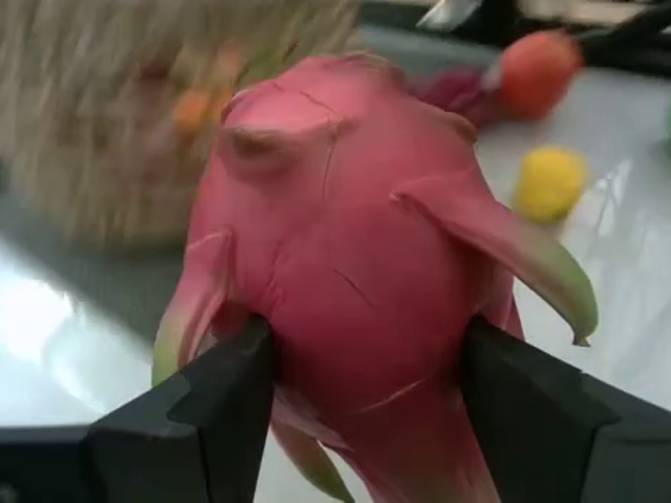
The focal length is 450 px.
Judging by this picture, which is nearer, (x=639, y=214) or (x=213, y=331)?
(x=213, y=331)

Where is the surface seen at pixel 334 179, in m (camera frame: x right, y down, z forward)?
(0.000, -0.014, 0.089)

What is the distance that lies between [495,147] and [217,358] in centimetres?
41.5

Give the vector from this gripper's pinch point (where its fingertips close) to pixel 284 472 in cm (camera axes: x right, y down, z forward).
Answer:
(-3.8, 11.3, 15.9)

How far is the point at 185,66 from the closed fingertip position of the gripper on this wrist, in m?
0.230

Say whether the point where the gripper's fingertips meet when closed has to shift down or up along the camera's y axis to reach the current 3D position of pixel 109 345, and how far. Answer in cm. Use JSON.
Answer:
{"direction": "down", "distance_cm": 5.0}

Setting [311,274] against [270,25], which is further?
[270,25]

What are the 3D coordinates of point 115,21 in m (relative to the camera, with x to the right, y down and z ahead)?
(-0.122, -0.127, 0.246)

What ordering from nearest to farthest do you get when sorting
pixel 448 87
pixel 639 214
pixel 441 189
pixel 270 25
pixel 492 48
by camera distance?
pixel 441 189 < pixel 270 25 < pixel 639 214 < pixel 448 87 < pixel 492 48

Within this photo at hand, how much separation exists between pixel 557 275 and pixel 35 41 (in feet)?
1.016

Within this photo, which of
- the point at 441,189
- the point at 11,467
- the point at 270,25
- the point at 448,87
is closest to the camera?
the point at 11,467

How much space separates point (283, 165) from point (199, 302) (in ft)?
0.116

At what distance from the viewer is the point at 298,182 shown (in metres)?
0.091

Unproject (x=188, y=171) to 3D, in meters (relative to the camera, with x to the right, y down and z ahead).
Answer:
(-0.106, -0.058, 0.324)

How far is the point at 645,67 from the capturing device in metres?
0.490

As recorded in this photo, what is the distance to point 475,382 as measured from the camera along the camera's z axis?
93 millimetres

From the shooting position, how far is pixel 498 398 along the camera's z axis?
0.084 meters

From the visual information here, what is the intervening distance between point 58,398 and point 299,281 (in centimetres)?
30.1

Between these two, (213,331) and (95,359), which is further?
(95,359)

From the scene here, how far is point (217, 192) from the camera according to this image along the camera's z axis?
0.100 m

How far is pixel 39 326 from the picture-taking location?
0.347 metres

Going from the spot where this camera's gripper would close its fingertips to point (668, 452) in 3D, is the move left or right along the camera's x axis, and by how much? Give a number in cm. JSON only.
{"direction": "right", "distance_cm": 2.8}

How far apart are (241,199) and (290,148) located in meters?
0.016

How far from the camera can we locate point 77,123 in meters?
0.292

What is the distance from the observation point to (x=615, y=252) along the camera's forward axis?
35.2cm

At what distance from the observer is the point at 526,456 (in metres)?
0.075

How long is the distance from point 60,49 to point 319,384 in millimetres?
272
